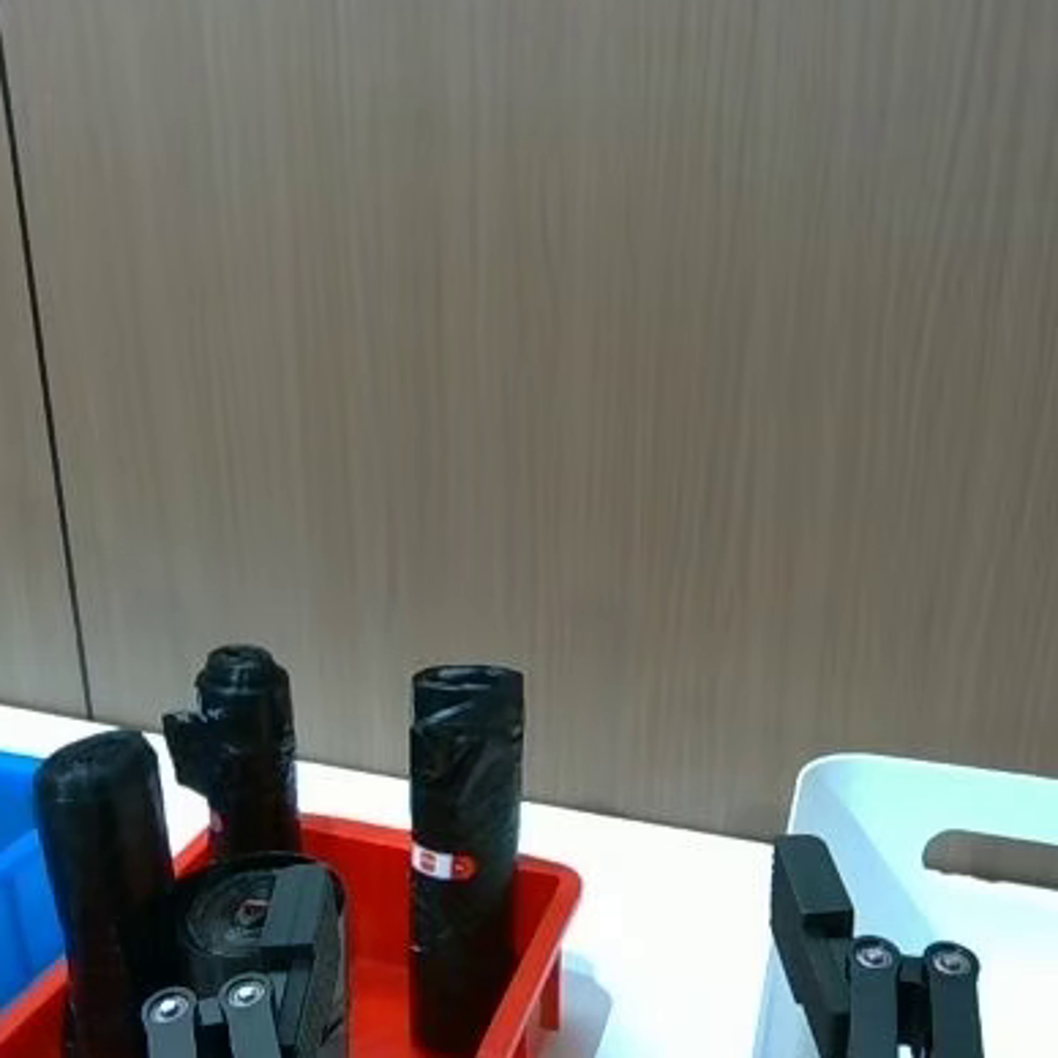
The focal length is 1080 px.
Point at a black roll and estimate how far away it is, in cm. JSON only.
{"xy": [464, 737], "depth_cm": 41.6}
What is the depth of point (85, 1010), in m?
0.375
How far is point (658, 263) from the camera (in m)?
0.539
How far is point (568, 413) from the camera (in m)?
0.577
